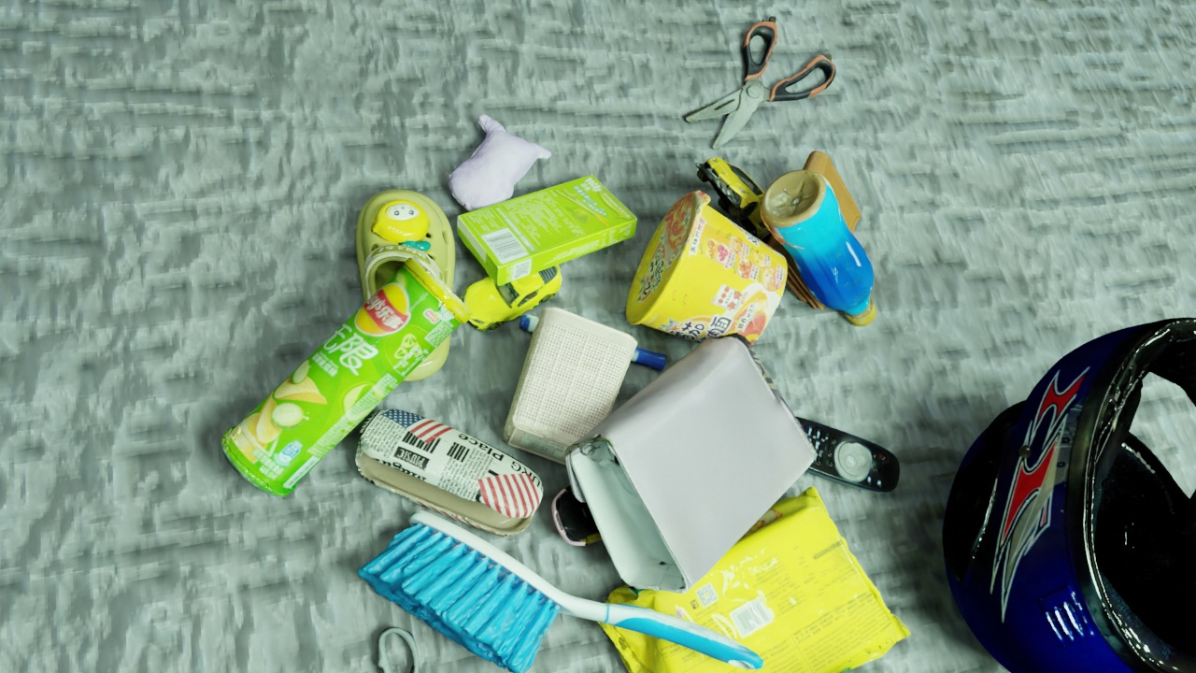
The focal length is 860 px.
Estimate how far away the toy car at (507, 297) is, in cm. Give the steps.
Edge pixels: (465, 304), (562, 277)
Real size parallel to the image plane ≈ 9.6 cm
Apparent size = √((562 - 465)² + (304 - 277)²) = 101 px
Depth = focal length · real size / apparent size = 860 · 9.6 / 101 = 81.7 cm
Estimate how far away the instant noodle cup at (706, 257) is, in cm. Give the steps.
Edge pixels: (699, 190), (633, 325)
Real size parallel to the image plane ≈ 14.3 cm
Apparent size = √((699 - 633)² + (325 - 190)²) = 150 px
Depth = focal length · real size / apparent size = 860 · 14.3 / 150 = 82.0 cm
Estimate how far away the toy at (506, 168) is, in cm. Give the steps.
Edge pixels: (513, 134), (470, 210)
Real size parallel to the image plane ≈ 8.8 cm
Apparent size = √((513 - 470)² + (210 - 134)²) = 87 px
Depth = focal length · real size / apparent size = 860 · 8.8 / 87 = 87.0 cm
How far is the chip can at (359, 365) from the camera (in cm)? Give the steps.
Edge pixels: (243, 477), (443, 284)
Real size parallel to the image plane ≈ 22.7 cm
Apparent size = √((443 - 243)² + (477 - 284)²) = 278 px
Depth = focal length · real size / apparent size = 860 · 22.7 / 278 = 70.2 cm
